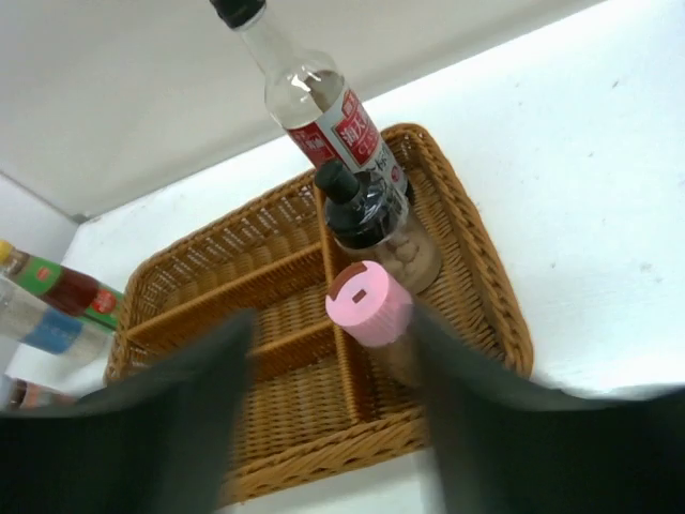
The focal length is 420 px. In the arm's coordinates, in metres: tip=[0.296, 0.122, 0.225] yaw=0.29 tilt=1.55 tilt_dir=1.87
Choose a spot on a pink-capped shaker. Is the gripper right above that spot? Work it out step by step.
Pink-capped shaker: at (369, 305)
Going straight down, the gripper lands at: (484, 450)
Offset right in the picture ≈ -0.024 m
Offset up in the picture ≈ 0.059 m
Picture right, in the arm's axes = (cos(yaw), sin(yaw)) = (cos(0.29), sin(0.29)) = (0.958, 0.286)
Picture up, in the arm's axes = (-sin(yaw), cos(yaw)) = (-0.286, 0.958)
Move = offset right · picture right + offset up · picture up = -0.024 · (0.958, 0.286) + 0.059 · (-0.286, 0.958) = (-0.040, 0.050) m
Target = tip + move = (0.296, 0.122) + (-0.040, 0.050) = (0.256, 0.172) m
Length of the move = √((-0.040)² + 0.050²) = 0.064 m
Lined up (within 0.02 m)? 0.064 ≥ 0.02, so no
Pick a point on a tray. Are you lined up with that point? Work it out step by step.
Tray: at (324, 414)
Going straight down, the gripper lands at: (484, 450)
Offset right in the picture ≈ -0.123 m
Offset up in the picture ≈ 0.043 m
Picture right, in the arm's axes = (cos(yaw), sin(yaw)) = (cos(0.29), sin(0.29)) = (0.958, 0.286)
Picture up, in the arm's axes = (-sin(yaw), cos(yaw)) = (-0.286, 0.958)
Move = offset right · picture right + offset up · picture up = -0.123 · (0.958, 0.286) + 0.043 · (-0.286, 0.958) = (-0.130, 0.006) m
Target = tip + move = (0.296, 0.122) + (-0.130, 0.006) = (0.166, 0.128) m
Length of the move = √((-0.130)² + 0.006²) = 0.130 m
Lined up (within 0.02 m)? 0.130 ≥ 0.02, so no
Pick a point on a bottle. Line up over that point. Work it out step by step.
Bottle: at (310, 101)
Going straight down, the gripper lands at: (484, 450)
Offset right in the picture ≈ -0.035 m
Offset up in the picture ≈ 0.209 m
Picture right, in the arm's axes = (cos(yaw), sin(yaw)) = (cos(0.29), sin(0.29)) = (0.958, 0.286)
Picture up, in the arm's axes = (-sin(yaw), cos(yaw)) = (-0.286, 0.958)
Move = offset right · picture right + offset up · picture up = -0.035 · (0.958, 0.286) + 0.209 · (-0.286, 0.958) = (-0.093, 0.190) m
Target = tip + move = (0.296, 0.122) + (-0.093, 0.190) = (0.203, 0.312) m
Length of the move = √((-0.093)² + 0.190²) = 0.212 m
Already lined up (within 0.02 m)? 0.212 ≥ 0.02, so no
